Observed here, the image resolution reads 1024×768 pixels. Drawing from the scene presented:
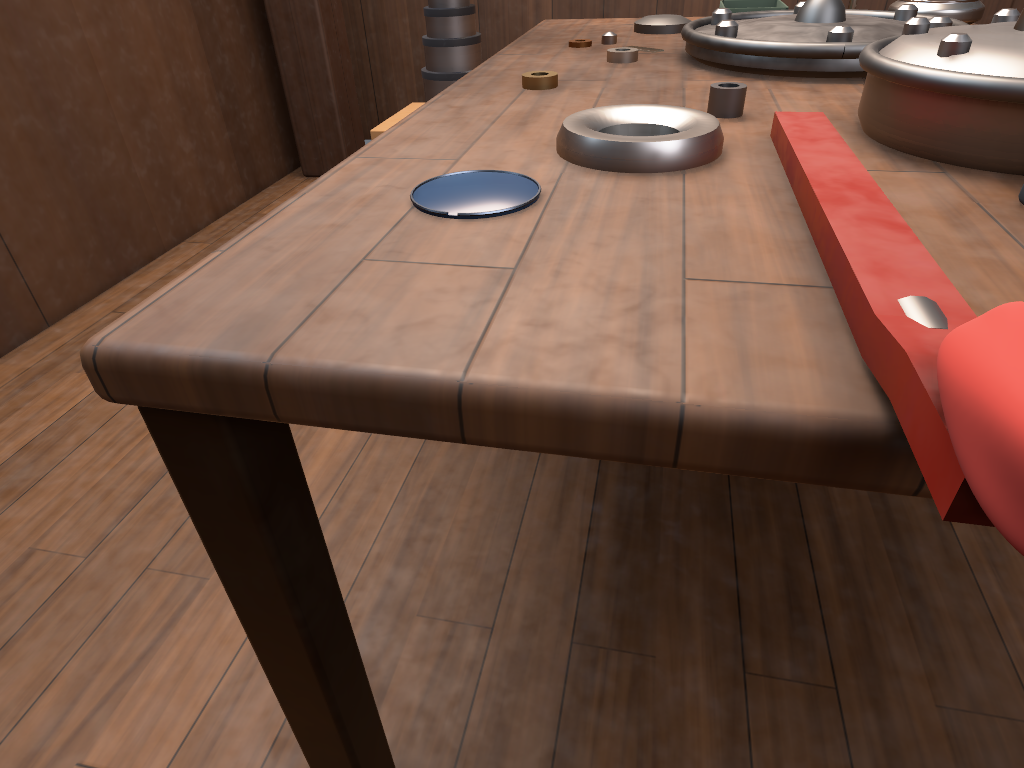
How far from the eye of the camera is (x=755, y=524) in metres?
1.191

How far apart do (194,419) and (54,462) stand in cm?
127.1

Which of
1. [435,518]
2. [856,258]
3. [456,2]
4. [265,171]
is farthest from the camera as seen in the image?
[265,171]

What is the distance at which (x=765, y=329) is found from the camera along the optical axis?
0.384m

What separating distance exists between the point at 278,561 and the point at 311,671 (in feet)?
0.521

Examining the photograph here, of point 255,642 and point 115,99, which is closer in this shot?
point 255,642

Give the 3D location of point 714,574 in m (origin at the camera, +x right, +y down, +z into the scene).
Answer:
(0.351, 0.330, 1.104)

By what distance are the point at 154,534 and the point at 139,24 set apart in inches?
72.65

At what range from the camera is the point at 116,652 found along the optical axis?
1026 millimetres

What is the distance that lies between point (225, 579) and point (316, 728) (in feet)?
0.806

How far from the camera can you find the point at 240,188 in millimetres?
2742

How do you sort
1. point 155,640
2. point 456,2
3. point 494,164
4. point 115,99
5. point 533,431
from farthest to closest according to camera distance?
point 115,99
point 456,2
point 155,640
point 494,164
point 533,431

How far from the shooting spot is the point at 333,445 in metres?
1.423

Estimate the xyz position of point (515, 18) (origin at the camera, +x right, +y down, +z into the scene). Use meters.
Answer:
(0.017, -1.749, 3.050)

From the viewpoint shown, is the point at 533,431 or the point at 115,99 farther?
the point at 115,99

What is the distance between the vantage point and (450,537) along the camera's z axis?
47.00 inches

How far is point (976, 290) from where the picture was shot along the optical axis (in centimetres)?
41.4

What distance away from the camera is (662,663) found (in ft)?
3.198

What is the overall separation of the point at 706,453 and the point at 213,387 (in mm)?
293

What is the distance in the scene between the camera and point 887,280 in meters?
0.369

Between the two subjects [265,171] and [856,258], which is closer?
[856,258]

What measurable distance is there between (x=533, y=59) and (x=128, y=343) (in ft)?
3.410

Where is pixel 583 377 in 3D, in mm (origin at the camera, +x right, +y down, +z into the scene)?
(39, -4, 351)
